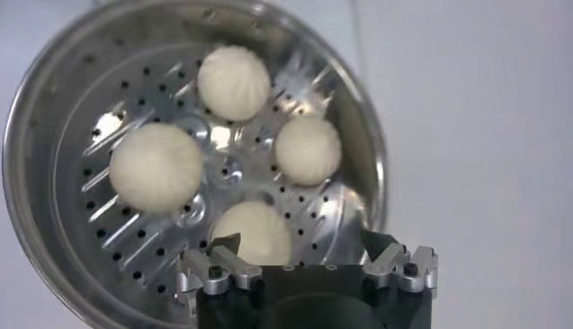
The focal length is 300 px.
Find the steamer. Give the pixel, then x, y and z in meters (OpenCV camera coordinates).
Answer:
[52, 98], at (-0.174, -0.049, 0.220)

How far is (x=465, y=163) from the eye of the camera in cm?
44.6

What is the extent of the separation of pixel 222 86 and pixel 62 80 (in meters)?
0.12

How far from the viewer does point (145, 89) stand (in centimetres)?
29.0

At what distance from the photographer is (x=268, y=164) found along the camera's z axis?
0.32 metres

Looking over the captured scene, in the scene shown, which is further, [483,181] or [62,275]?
[483,181]

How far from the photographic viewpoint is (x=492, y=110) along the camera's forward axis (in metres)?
0.46

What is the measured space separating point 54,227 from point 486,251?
0.51m

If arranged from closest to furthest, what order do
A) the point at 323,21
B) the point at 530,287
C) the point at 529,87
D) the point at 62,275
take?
the point at 62,275 → the point at 530,287 → the point at 529,87 → the point at 323,21

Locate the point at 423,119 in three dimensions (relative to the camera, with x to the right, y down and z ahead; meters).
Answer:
(0.225, -0.074, 0.485)

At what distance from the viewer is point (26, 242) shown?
0.17 meters

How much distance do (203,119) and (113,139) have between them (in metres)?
0.08

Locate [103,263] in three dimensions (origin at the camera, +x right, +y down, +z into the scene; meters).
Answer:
(-0.146, 0.080, 0.235)

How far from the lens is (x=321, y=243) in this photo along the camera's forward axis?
323mm

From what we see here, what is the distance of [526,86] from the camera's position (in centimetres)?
48.0

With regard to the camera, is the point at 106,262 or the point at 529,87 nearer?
the point at 106,262

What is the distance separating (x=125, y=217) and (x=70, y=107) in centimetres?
10.5

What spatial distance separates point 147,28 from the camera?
26.8 cm
